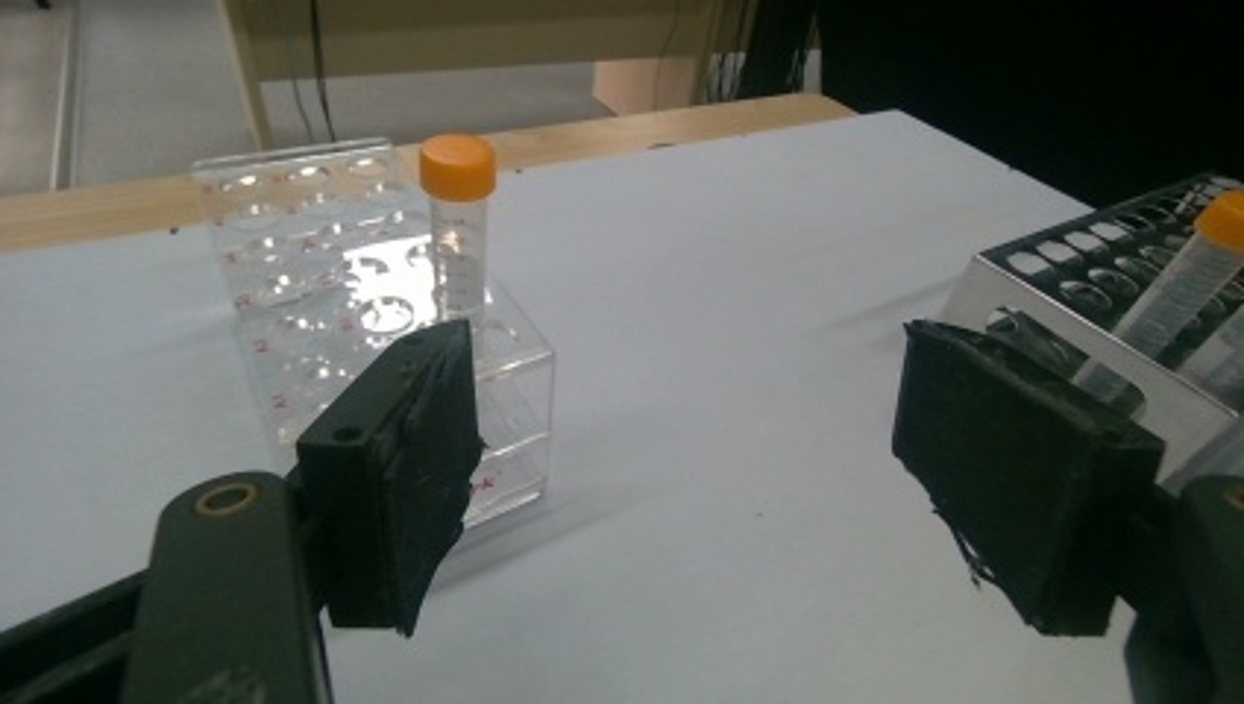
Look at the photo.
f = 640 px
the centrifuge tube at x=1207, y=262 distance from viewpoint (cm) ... 20.9
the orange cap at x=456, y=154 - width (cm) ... 2.0
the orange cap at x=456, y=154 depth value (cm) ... 17.5
